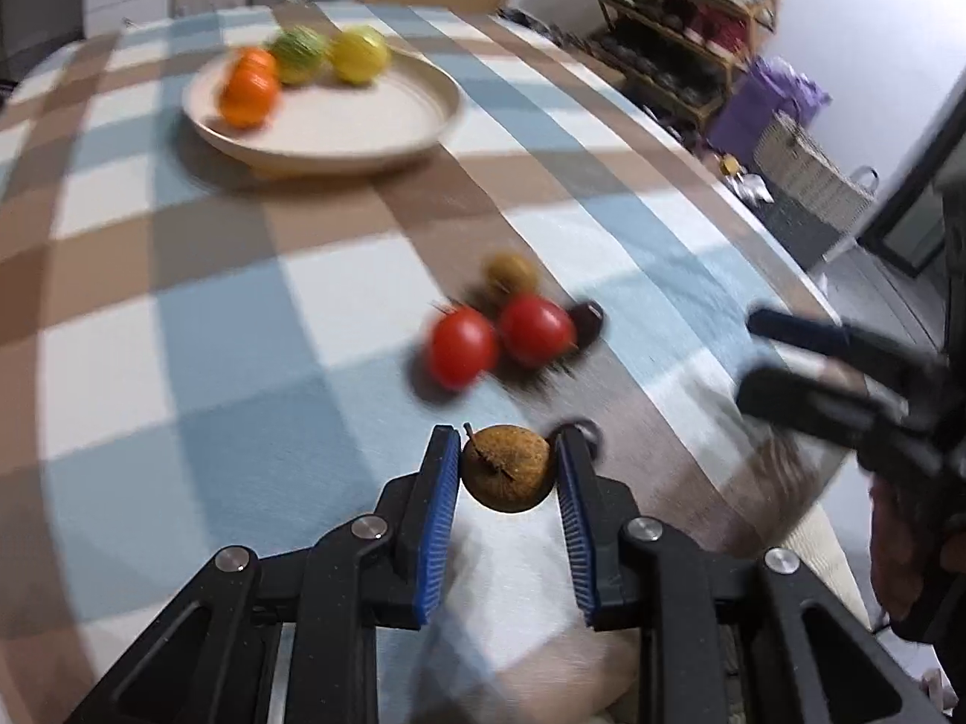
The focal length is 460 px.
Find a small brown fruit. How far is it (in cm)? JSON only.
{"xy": [506, 468], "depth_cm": 10.9}
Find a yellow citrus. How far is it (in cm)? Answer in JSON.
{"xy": [360, 52], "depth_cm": 28.4}
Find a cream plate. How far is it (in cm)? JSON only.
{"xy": [371, 140], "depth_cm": 26.9}
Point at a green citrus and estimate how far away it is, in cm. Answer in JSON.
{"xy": [298, 52], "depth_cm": 25.9}
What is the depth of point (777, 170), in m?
0.952
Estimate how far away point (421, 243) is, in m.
0.228
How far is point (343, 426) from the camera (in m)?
0.156
